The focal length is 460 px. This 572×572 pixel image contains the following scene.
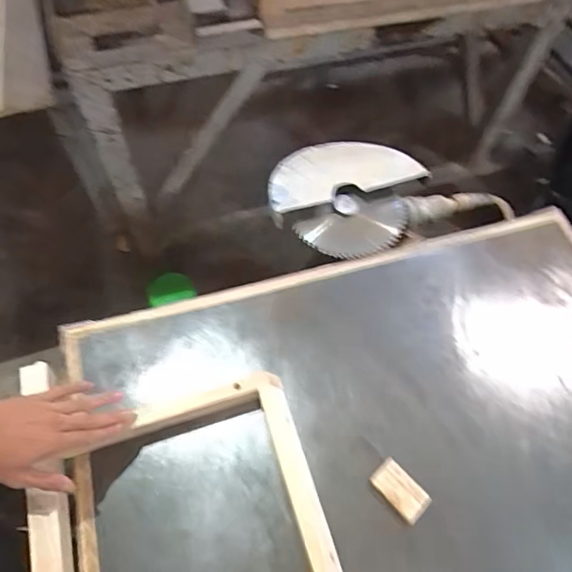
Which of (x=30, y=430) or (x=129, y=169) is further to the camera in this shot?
(x=129, y=169)

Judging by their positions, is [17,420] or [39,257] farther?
[39,257]

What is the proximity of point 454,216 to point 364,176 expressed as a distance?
0.239 metres

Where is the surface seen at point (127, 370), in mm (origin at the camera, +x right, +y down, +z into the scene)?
(-224, 118, 651)

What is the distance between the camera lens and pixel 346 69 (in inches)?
93.08

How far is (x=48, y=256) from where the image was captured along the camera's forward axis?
1.614 metres

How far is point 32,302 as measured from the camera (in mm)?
1539

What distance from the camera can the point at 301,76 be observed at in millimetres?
2192

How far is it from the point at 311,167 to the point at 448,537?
0.607 metres

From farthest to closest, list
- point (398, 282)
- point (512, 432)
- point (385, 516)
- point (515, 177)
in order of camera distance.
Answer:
point (515, 177)
point (398, 282)
point (512, 432)
point (385, 516)

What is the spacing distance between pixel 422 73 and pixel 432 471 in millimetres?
2009

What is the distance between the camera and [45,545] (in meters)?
0.506

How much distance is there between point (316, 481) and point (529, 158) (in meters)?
1.415

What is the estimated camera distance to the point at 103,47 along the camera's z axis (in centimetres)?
85.6

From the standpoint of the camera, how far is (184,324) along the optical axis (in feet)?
2.254

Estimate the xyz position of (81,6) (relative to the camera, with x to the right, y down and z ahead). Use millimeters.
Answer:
(-381, -521, 858)

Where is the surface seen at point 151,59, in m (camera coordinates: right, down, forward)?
(-0.244, -0.412, 0.835)

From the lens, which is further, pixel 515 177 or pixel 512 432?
pixel 515 177

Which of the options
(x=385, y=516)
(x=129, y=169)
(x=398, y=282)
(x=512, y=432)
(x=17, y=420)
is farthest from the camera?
(x=129, y=169)

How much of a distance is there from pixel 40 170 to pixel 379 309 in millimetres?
1569

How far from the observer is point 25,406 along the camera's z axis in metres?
0.497

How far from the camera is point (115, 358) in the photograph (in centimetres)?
65.7

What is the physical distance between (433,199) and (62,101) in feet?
2.727
